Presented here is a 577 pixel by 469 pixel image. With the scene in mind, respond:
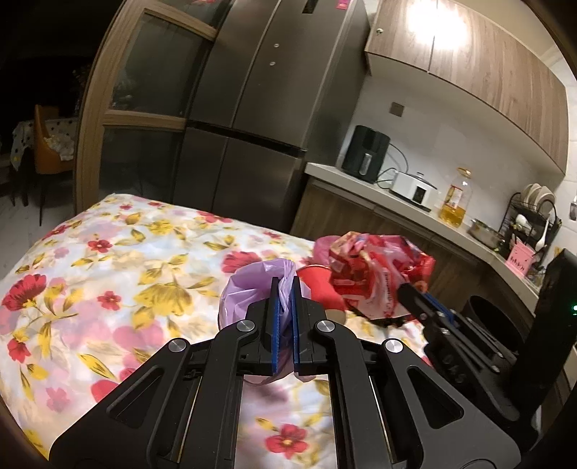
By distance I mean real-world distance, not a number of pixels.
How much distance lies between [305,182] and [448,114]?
1.132m

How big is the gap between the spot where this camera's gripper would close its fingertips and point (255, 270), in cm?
2.2

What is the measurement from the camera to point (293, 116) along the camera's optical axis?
791 mm

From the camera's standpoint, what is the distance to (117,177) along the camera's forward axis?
0.867 m

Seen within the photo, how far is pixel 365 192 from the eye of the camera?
866 millimetres

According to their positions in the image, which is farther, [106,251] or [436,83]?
[436,83]

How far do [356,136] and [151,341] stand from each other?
127.1 cm

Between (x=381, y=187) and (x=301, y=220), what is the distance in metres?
0.594

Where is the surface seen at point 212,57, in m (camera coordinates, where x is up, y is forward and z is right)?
(0.940, 0.874, -0.402)

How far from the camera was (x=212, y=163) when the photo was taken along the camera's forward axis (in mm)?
1006

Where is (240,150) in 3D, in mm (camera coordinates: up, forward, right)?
(355, 922, -204)

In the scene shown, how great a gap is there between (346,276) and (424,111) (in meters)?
1.491

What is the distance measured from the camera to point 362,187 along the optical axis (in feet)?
2.846

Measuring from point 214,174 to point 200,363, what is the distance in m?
1.058

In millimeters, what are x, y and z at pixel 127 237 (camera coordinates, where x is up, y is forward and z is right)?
(-13, 294, -263)

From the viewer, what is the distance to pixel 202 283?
278mm

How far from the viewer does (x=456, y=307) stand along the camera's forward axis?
2.574ft

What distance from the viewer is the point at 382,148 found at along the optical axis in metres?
1.113

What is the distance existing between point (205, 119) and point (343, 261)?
1.089 meters

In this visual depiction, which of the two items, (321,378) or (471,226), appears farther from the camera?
(471,226)

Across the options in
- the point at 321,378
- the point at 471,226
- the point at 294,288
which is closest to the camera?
the point at 294,288

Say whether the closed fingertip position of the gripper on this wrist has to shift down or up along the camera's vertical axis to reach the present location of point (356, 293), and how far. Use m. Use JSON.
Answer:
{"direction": "down", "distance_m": 0.021}

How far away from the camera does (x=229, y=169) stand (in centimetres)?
97.1

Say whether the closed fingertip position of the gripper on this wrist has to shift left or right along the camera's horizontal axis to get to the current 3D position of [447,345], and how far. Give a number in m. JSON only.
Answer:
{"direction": "right", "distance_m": 0.080}

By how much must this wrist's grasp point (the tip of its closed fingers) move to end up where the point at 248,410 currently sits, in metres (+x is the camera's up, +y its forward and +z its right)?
(-0.126, 0.014, -0.033)

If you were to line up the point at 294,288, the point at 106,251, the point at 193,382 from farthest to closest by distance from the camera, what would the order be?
the point at 106,251
the point at 294,288
the point at 193,382

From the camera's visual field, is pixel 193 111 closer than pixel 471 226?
Yes
